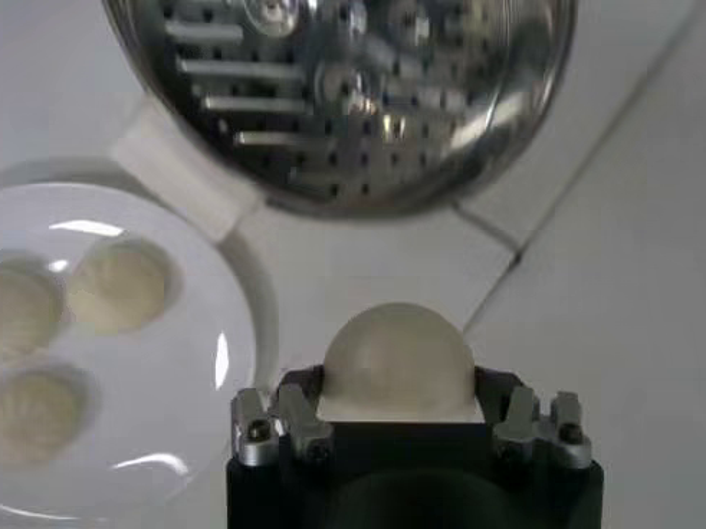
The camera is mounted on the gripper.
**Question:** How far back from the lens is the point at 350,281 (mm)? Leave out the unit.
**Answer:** 527

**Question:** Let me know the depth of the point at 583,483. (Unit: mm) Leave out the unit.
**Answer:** 135

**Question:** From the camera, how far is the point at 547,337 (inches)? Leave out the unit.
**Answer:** 24

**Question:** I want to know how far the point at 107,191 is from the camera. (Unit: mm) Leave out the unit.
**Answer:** 425

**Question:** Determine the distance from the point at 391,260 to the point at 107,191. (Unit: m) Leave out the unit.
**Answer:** 0.29

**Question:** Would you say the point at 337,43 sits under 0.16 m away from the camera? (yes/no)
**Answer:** no

